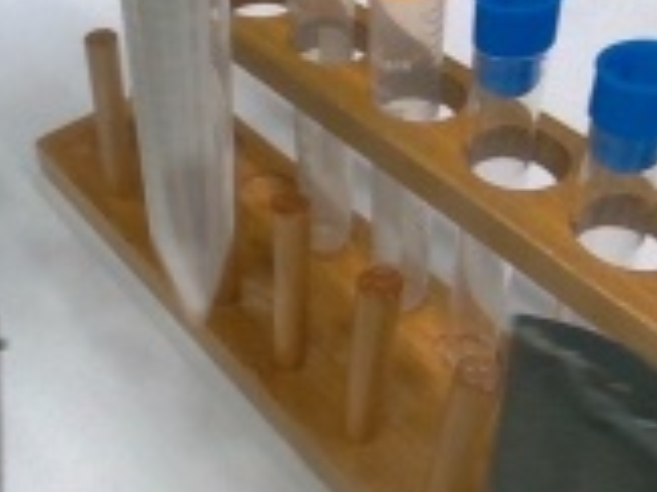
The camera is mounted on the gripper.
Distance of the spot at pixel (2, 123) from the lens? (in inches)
Looks like 13.6 inches.
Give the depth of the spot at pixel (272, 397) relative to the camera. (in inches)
It's about 9.5 inches away.
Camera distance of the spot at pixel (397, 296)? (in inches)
It's roughly 7.6 inches from the lens.
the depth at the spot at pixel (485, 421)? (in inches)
Estimated at 7.3 inches.
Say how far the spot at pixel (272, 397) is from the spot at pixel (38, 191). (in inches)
I'd say 5.3 inches.
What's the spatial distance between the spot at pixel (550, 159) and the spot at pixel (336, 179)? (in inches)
Roughly 2.6 inches in a straight line.
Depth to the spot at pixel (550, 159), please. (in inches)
Looks like 8.3 inches.
